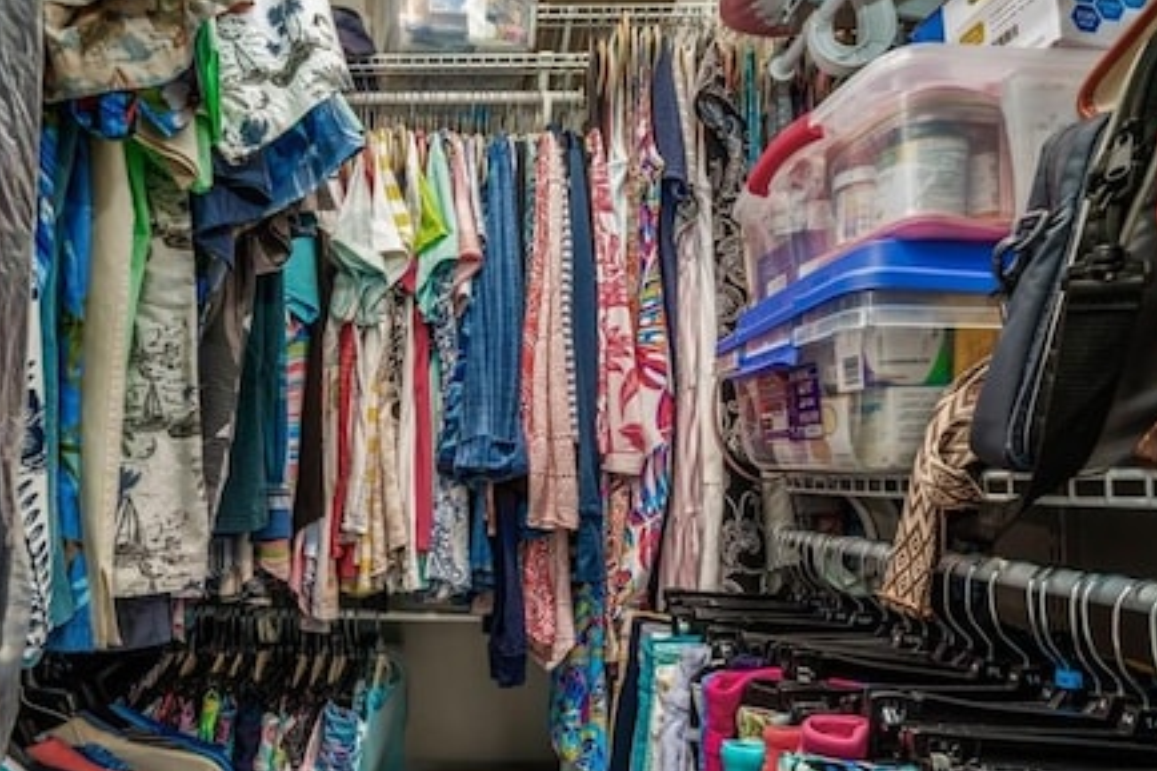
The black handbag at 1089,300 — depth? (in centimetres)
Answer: 75.3
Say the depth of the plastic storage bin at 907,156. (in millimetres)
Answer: 1069
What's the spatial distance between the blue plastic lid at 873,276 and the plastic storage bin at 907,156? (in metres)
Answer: 0.118
